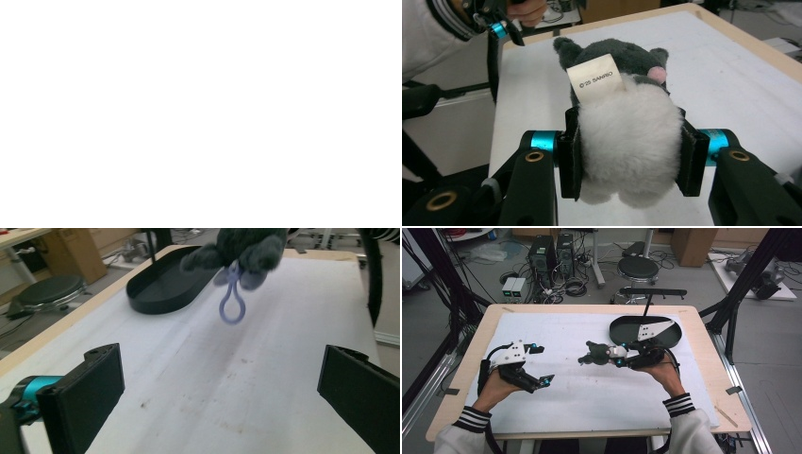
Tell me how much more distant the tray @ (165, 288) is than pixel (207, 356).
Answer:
173 millimetres
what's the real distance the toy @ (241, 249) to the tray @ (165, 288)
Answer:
331 millimetres
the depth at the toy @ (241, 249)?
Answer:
168 millimetres
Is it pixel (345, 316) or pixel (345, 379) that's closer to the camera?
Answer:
pixel (345, 379)
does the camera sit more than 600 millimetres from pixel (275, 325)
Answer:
no
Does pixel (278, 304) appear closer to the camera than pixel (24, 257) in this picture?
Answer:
yes
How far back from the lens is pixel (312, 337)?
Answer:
308 millimetres
